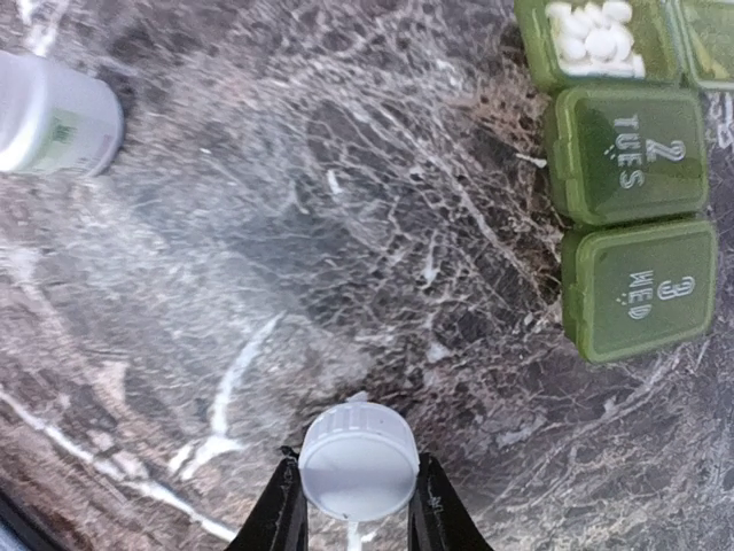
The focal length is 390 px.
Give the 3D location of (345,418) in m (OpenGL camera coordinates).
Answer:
(-0.002, -0.034, -0.090)

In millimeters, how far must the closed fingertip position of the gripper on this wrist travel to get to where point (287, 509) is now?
27

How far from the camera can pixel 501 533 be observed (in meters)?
0.110

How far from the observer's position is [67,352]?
4.20 inches

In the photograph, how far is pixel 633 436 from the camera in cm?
10.1

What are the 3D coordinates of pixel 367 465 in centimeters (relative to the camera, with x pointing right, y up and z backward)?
(0.3, -4.4, -8.5)

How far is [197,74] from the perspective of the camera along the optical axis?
0.293 feet

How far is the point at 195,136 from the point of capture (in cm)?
9.3

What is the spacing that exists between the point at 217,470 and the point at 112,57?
0.431 feet

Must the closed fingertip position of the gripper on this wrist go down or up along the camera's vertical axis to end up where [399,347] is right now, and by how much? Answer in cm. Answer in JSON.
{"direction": "up", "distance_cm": 3.4}

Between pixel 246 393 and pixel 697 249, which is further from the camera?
pixel 246 393

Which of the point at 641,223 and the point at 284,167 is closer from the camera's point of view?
the point at 641,223

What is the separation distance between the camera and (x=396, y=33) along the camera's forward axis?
0.085m

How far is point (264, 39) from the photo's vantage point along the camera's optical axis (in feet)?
0.286

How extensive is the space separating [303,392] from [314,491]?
0.090ft

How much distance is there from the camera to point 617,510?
107mm

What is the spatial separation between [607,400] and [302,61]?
129 mm

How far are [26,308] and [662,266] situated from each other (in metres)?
0.186

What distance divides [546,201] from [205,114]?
90 millimetres

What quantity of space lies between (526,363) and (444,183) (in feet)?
0.174

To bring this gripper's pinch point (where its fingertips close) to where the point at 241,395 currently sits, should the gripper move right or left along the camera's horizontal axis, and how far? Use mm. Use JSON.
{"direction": "left", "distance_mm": 33}

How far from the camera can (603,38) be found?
7.0 cm

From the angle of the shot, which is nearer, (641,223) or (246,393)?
(641,223)

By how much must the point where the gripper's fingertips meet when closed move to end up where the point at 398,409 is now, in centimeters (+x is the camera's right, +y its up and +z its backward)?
(1.1, 1.6, -0.9)

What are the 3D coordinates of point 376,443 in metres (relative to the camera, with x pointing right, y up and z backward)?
(0.005, -0.038, -0.084)
